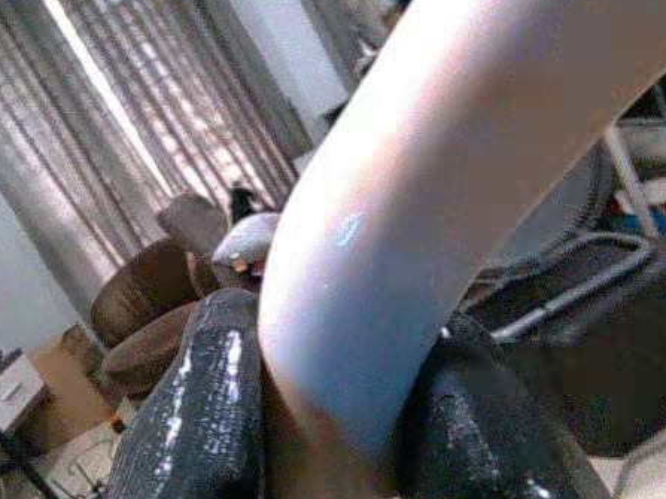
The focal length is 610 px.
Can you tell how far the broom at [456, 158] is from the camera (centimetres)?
roughly 6.4cm
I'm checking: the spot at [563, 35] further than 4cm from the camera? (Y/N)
Y
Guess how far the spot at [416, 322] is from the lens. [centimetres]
roughly 6.8cm
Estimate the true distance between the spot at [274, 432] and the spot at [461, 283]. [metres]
roughly 0.028m
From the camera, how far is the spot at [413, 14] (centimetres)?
roughly 7.0cm
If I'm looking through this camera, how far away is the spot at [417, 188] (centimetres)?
roughly 6.5cm
